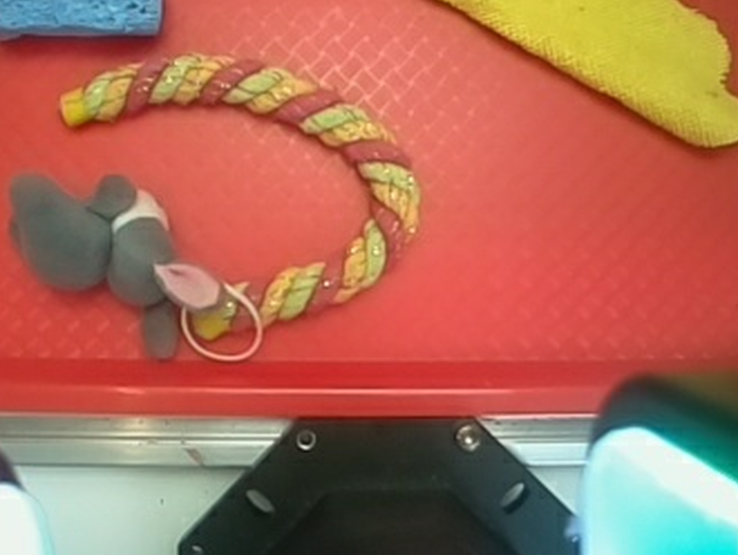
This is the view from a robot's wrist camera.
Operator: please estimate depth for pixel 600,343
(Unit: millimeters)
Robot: 285 mm.
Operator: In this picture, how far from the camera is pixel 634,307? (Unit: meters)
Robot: 0.286 m.
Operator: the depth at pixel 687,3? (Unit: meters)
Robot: 0.287 m.
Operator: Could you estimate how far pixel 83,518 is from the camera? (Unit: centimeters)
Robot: 27.1 cm.
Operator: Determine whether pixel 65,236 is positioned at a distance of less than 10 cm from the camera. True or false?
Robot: False.
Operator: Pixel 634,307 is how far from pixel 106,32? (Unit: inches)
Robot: 8.7 in.
